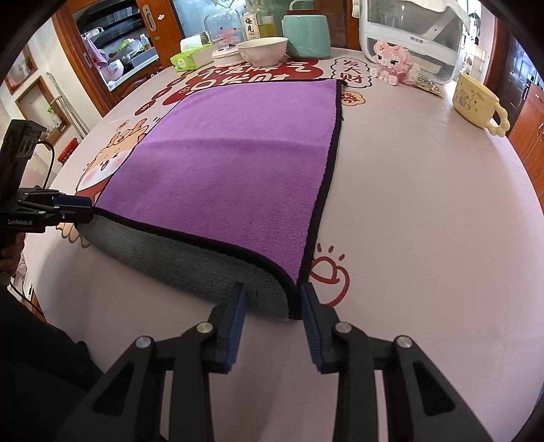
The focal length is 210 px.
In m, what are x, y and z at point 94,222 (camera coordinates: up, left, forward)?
(0.013, 0.210, 0.178)

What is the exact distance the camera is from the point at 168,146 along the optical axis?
0.233 meters

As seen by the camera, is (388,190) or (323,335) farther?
(388,190)

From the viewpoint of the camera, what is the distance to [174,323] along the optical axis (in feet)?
0.445

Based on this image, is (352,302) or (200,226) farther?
(200,226)

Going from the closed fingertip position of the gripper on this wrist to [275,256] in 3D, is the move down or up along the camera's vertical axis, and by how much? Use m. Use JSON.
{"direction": "up", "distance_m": 0.021}

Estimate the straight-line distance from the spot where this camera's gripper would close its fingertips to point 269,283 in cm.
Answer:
1.0

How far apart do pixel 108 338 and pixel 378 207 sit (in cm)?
27.4

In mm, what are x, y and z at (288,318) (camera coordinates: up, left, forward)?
(-52, -9, 119)

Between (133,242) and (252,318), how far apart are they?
0.416 ft

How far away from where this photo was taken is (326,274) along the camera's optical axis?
5.48 inches

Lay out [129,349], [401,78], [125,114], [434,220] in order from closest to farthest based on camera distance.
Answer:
[129,349] < [434,220] < [401,78] < [125,114]

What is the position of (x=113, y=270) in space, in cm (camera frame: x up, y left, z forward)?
(-3.8, 16.3, 16.4)

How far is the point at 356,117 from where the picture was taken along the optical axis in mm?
218

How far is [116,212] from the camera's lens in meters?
0.194

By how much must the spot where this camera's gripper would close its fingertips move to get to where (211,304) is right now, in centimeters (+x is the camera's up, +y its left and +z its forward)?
(-1.5, 4.5, 1.0)

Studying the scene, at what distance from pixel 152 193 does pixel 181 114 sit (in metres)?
0.174

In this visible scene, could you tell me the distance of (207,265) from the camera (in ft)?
0.449

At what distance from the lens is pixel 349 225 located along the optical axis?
6.03 inches

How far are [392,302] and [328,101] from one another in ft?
0.829

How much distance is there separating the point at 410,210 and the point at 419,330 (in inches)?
3.93

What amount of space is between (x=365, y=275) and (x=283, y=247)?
0.206 ft

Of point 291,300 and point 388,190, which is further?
point 388,190

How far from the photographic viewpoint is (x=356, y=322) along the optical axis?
12.1 cm

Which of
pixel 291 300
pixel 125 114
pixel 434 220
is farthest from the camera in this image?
pixel 125 114

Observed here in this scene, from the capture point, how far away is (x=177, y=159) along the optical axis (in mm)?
215

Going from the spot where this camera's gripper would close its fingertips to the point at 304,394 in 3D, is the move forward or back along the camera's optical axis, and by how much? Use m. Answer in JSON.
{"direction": "back", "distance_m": 0.026}
